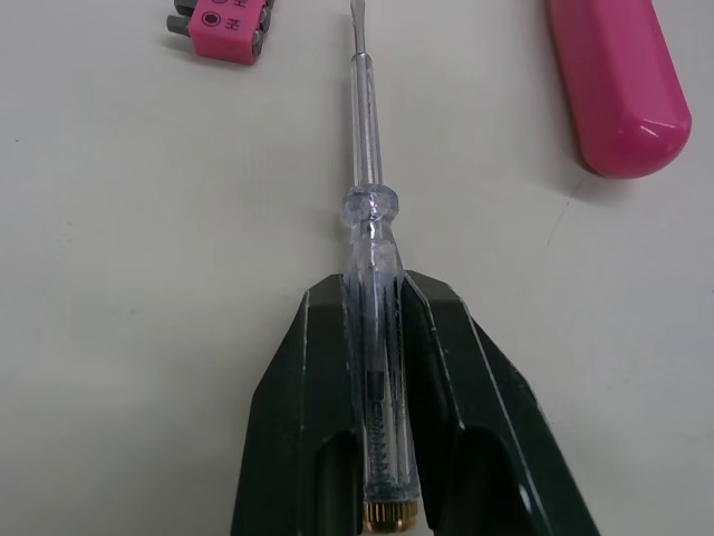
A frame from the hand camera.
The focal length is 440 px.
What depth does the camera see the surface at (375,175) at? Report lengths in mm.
roughly 107 mm
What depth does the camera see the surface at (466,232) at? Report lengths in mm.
roughly 110 mm
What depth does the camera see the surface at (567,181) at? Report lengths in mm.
roughly 117 mm
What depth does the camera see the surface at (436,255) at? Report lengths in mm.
roughly 107 mm
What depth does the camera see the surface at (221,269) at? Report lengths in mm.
roughly 104 mm
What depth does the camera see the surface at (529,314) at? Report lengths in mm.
roughly 106 mm
